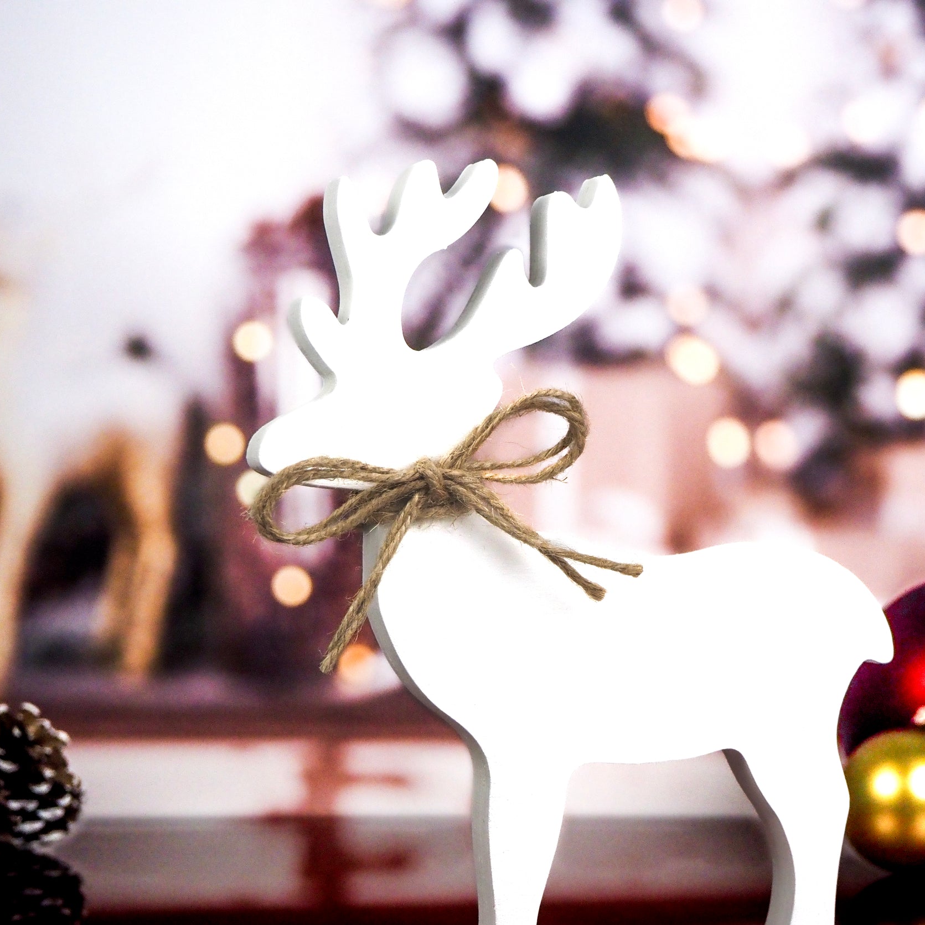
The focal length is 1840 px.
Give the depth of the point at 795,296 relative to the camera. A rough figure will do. ~27 inches
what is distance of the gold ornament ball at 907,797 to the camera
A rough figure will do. ~22 inches
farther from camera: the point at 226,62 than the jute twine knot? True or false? true
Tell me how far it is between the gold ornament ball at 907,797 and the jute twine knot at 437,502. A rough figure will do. ~8 inches
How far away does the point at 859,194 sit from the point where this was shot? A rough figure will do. ~27 inches
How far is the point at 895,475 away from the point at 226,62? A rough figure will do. ~11 inches
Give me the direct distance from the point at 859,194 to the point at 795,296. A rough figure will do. ~2 inches
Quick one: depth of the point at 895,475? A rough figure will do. ~27 inches
